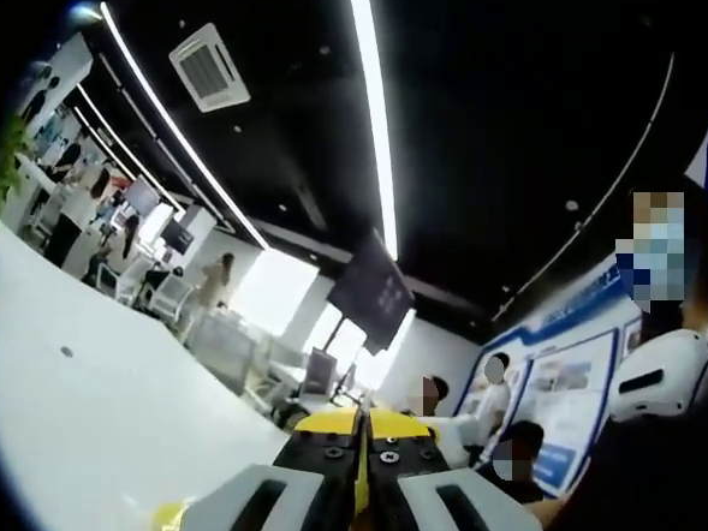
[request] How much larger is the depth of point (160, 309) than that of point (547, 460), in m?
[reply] 1.52 m.
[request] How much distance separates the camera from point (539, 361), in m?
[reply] 1.93 m.
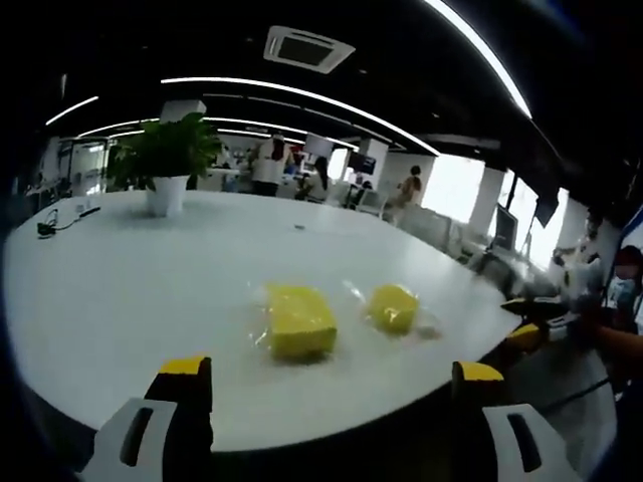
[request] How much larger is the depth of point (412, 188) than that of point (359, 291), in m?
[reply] 2.98 m.
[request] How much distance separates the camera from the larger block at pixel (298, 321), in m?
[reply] 0.22 m.
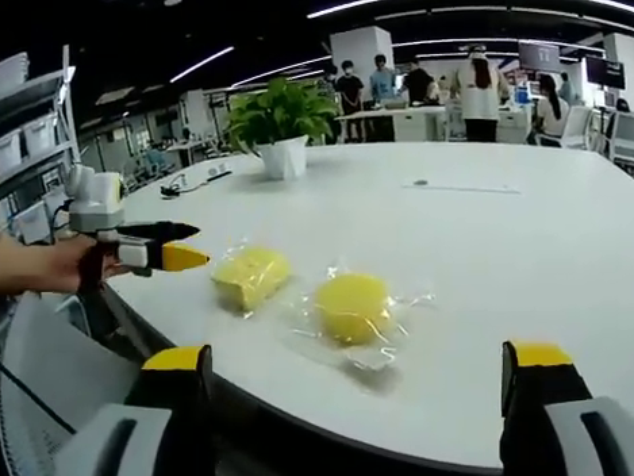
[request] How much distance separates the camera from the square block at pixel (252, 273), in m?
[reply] 0.36 m.
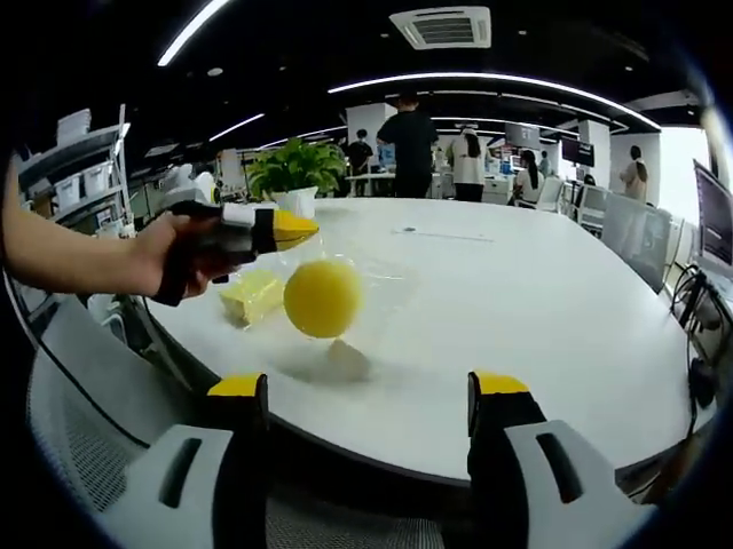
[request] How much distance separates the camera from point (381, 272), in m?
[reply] 0.45 m.
